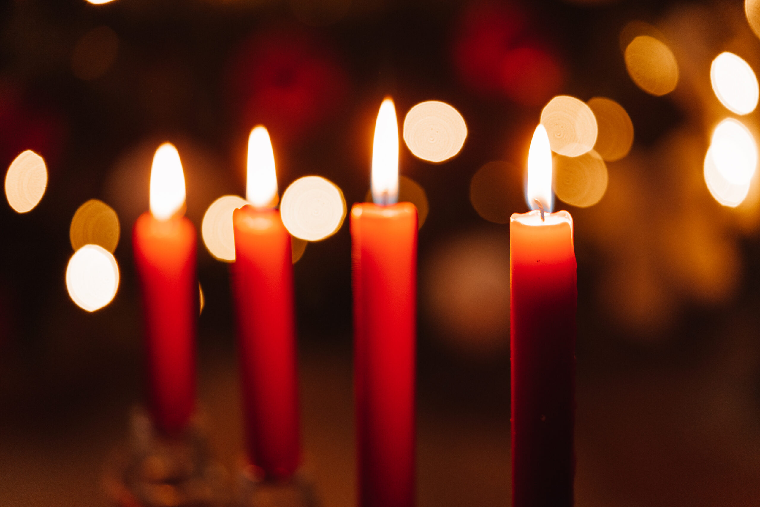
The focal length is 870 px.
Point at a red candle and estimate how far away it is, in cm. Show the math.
Position in the image: (265, 318)
Edge pixels: (256, 127), (274, 476)
Size in the image = √((274 − 256)² + (476 − 127)²) = 349 px
True size ≈ 13.2 cm
Depth = focal length × true size / size in the image = 870 × 13.2 / 349 = 32.9 cm
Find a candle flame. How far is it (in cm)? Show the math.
Position in the image: (385, 156)
Edge pixels: (384, 205), (387, 98)
Size in the image = √((387 − 384)² + (205 − 98)²) = 107 px
True size ≈ 3.8 cm
Depth = focal length × true size / size in the image = 870 × 3.8 / 107 = 30.9 cm
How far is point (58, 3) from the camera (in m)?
0.45
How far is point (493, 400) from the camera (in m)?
0.48
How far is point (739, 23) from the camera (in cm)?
44.9
